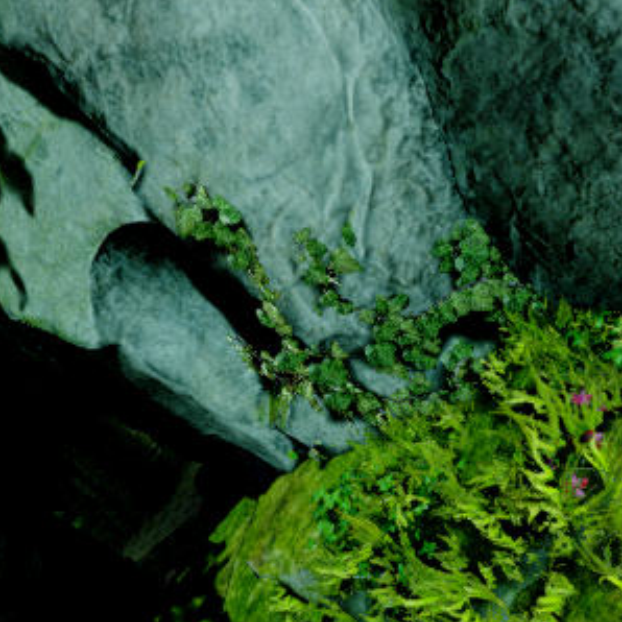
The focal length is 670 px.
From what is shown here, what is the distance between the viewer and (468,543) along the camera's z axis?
351 cm

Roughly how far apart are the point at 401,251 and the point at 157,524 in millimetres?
31764

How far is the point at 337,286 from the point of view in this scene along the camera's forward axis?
13.4ft

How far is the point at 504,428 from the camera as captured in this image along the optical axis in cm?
391

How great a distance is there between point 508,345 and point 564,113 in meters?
1.42

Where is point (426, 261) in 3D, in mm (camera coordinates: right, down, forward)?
(652, -254, 4128)

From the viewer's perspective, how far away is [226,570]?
25.4ft

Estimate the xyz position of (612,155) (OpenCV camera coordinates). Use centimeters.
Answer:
(127, -63, 322)

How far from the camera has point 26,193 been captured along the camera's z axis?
4.79 meters

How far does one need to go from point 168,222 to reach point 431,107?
1.62m

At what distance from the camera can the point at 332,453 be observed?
5.04m

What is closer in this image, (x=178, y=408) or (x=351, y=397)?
(x=351, y=397)

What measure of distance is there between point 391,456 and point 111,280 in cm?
236

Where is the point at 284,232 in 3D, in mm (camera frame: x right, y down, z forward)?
(-172, -422, 3953)

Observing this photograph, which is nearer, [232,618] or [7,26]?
[7,26]

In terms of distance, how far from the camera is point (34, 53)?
3.89 metres

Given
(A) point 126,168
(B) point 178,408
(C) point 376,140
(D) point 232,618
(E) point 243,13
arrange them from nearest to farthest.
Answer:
(E) point 243,13, (C) point 376,140, (A) point 126,168, (B) point 178,408, (D) point 232,618

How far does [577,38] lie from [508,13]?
0.31 metres

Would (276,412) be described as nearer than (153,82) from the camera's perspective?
No

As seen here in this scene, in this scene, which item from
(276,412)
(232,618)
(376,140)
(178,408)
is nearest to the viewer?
(376,140)

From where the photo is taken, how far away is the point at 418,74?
11.9 feet

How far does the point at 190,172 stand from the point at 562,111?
6.24 ft

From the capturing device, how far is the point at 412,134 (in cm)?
374
